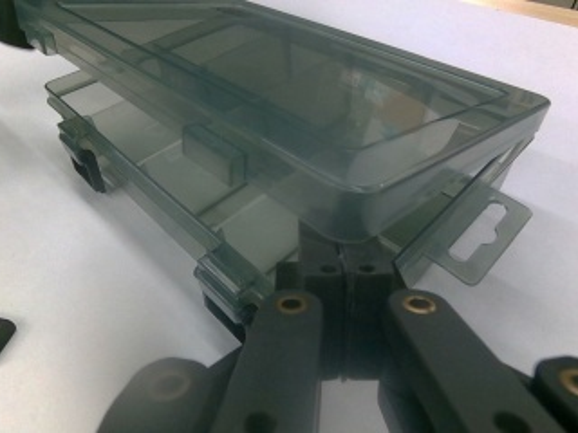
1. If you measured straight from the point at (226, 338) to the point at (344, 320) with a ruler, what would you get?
~7.5 centimetres
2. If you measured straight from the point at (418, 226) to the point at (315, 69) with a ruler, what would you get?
~12.9 centimetres
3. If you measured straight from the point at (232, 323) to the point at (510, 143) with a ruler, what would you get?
~10.7 centimetres
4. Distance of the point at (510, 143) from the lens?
~12.5 centimetres
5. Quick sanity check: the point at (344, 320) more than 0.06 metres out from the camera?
Yes
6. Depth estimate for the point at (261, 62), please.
~20.8 centimetres
